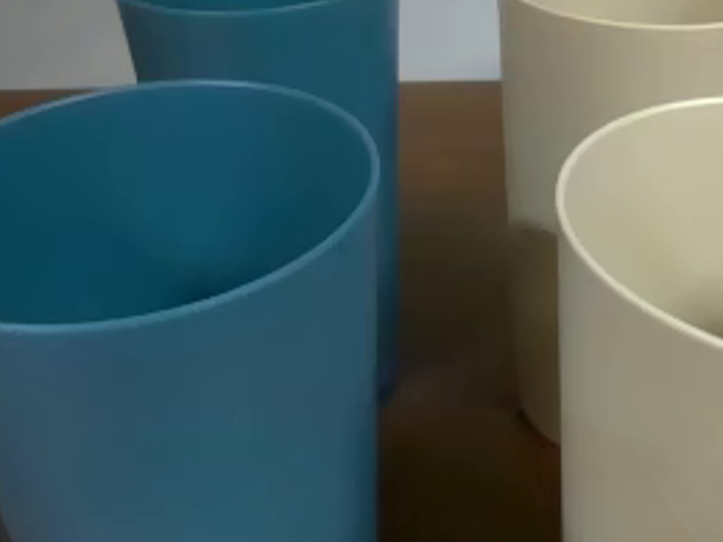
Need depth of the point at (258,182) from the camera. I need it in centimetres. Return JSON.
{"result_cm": 20}
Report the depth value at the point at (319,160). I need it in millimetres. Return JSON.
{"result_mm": 188}
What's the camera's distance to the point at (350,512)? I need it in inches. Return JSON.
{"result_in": 7}
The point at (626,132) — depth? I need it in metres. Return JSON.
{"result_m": 0.17}
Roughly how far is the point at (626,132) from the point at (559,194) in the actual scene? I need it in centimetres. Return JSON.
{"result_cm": 3}
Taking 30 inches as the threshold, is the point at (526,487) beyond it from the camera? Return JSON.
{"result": false}
